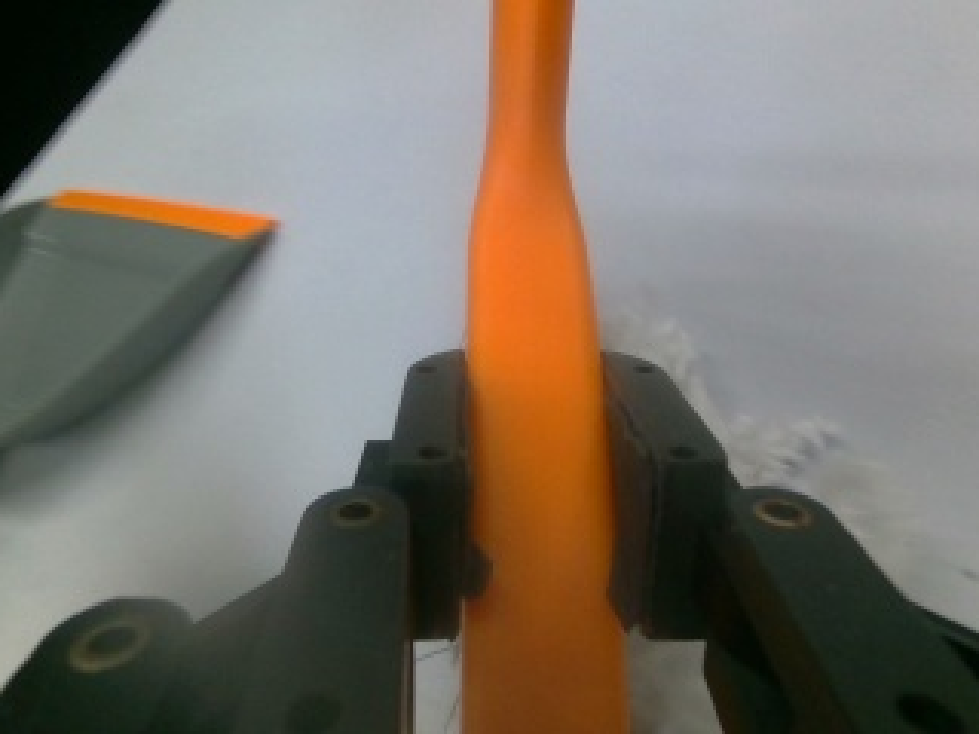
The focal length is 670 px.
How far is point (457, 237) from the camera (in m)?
0.238
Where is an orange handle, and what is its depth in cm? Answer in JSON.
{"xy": [543, 683], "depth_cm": 7.7}
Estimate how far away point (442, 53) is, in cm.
29.6
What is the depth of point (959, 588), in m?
0.134
